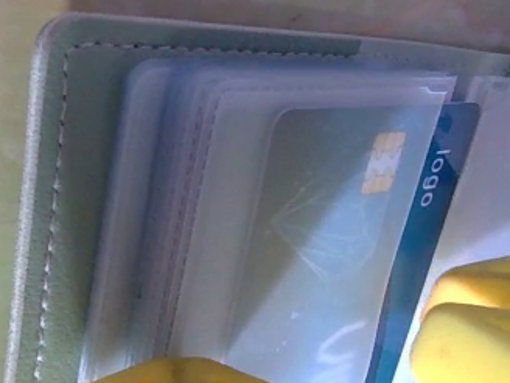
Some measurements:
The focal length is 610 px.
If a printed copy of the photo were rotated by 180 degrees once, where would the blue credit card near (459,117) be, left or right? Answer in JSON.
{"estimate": "left"}
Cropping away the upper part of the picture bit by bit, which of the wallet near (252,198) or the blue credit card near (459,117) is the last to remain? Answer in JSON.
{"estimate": "the wallet"}
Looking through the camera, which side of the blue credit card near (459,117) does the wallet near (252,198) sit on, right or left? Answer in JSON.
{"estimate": "left"}
